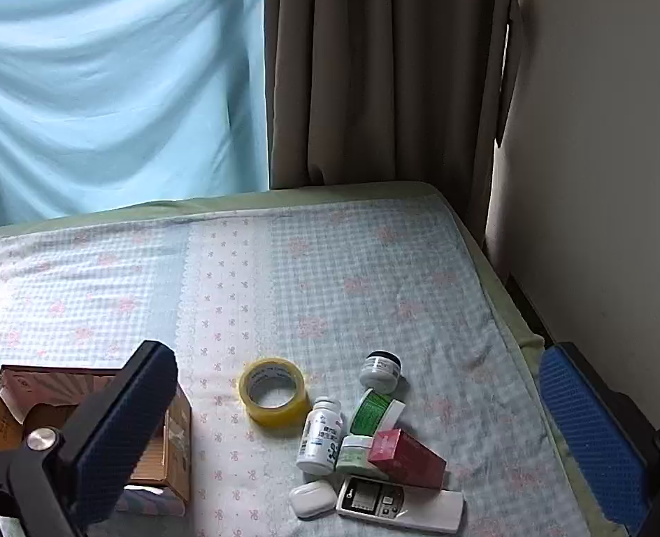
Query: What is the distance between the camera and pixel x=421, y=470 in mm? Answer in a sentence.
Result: From the viewpoint of this photo, pixel x=421, y=470 is 480 millimeters away.
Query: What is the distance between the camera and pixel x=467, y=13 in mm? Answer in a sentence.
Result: From the viewpoint of this photo, pixel x=467, y=13 is 771 millimeters away.
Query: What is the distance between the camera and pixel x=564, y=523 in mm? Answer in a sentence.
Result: From the viewpoint of this photo, pixel x=564, y=523 is 428 millimeters away.
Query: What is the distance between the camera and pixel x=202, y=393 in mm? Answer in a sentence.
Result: From the viewpoint of this photo, pixel x=202, y=393 is 631 millimeters away.
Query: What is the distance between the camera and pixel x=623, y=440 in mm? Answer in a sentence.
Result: From the viewpoint of this photo, pixel x=623, y=440 is 69 millimeters away.
